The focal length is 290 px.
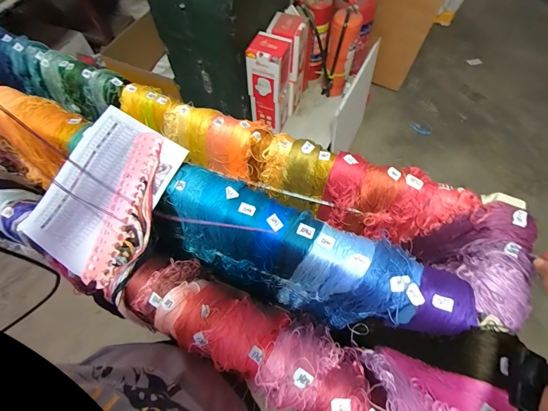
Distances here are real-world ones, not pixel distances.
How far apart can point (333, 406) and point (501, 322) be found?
0.920 ft

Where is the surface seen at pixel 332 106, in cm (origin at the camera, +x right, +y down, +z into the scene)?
(30.4, -51.7, 150.6)

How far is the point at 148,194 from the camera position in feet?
1.737

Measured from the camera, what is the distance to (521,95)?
202.3cm

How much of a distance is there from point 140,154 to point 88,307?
121.2cm

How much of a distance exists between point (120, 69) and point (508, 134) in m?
2.330

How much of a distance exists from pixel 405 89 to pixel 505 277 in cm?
183.2

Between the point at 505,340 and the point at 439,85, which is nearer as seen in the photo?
the point at 505,340

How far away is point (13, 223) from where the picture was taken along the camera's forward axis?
55.9cm

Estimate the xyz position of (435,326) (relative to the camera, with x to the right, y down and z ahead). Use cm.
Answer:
(25.2, 19.0, 45.4)

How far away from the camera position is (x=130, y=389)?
301 millimetres

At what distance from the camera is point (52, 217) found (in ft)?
1.804

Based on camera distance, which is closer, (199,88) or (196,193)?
(196,193)

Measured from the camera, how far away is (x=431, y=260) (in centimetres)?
58.0

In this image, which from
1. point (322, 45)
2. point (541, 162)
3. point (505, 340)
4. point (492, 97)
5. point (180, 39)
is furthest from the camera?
point (492, 97)

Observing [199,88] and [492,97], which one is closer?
[199,88]

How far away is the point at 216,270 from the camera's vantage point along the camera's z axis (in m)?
0.753

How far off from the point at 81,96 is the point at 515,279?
3.395 feet

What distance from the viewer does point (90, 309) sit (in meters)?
1.395

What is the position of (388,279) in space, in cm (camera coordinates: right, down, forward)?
(17.7, 11.5, 44.7)

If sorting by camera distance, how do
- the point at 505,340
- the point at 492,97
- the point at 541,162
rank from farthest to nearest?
1. the point at 492,97
2. the point at 541,162
3. the point at 505,340

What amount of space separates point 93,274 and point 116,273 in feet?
0.139

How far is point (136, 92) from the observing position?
72.1 centimetres
